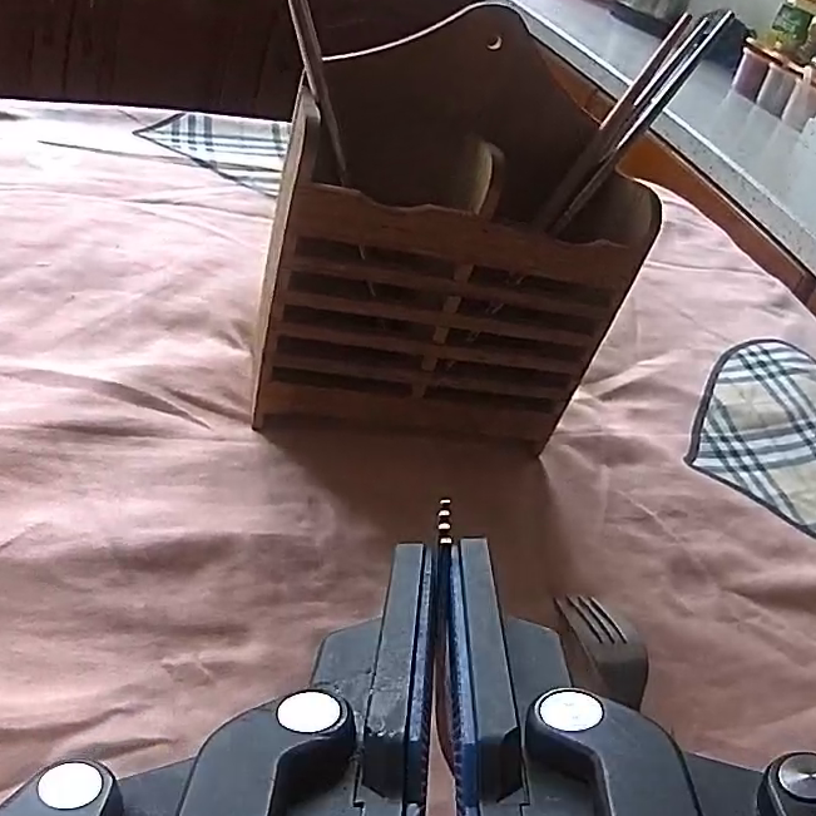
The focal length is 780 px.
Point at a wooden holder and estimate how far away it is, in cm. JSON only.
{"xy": [409, 315], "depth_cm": 30.5}
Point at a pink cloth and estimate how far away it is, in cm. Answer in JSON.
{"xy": [103, 569], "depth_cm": 24.3}
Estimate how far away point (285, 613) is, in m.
0.257
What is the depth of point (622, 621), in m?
0.291
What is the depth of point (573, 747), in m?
0.071
